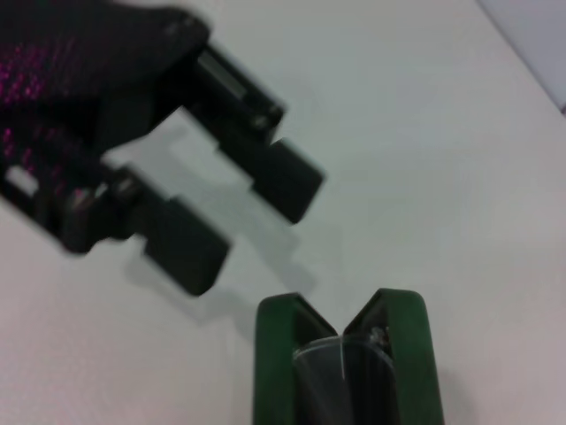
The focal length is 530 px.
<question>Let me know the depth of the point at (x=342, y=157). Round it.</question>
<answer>0.37 m</answer>
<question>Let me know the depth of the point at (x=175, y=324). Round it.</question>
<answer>0.28 m</answer>
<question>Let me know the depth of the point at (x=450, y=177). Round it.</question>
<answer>0.38 m</answer>
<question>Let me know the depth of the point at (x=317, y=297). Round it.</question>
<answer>0.31 m</answer>
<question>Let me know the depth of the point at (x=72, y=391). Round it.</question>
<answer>0.25 m</answer>
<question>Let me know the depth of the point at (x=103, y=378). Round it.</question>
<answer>0.26 m</answer>
